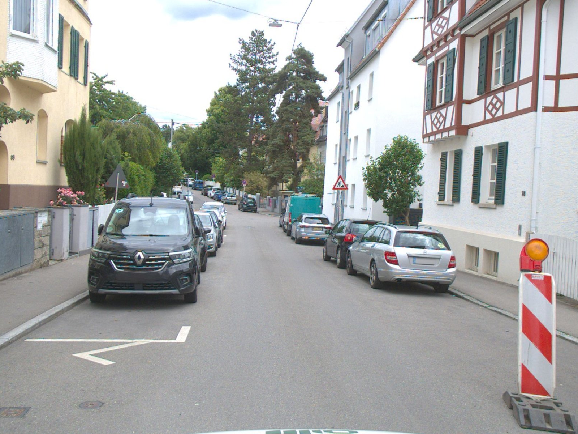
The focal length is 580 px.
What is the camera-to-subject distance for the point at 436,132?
19.9 m

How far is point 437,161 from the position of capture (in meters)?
20.9

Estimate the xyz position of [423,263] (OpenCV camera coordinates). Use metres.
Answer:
(2.88, 0.95, 12.60)

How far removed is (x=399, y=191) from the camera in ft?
85.3

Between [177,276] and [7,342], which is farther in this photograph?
[177,276]

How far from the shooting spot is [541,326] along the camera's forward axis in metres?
5.12

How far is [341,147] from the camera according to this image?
39090mm

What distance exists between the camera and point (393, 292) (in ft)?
42.2

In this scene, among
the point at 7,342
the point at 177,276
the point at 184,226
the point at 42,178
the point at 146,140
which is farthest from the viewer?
the point at 146,140

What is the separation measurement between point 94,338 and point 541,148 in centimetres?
1131

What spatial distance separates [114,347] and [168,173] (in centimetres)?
3280

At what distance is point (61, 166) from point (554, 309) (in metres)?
18.4

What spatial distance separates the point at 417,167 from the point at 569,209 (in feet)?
40.8

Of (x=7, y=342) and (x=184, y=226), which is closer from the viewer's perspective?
(x=7, y=342)

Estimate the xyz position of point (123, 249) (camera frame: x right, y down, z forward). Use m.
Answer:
(-2.61, 0.49, 9.17)

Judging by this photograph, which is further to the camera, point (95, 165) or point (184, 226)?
point (95, 165)

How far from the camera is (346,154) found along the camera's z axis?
1459 inches

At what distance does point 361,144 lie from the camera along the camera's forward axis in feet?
108

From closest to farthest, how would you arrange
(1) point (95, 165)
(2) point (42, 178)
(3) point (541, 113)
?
(3) point (541, 113) → (2) point (42, 178) → (1) point (95, 165)

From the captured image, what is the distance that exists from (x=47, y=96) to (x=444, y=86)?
13096 millimetres

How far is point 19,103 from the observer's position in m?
16.6

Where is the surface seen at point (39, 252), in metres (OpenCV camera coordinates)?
(-5.56, 0.76, 12.93)

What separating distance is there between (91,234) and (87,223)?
69 cm
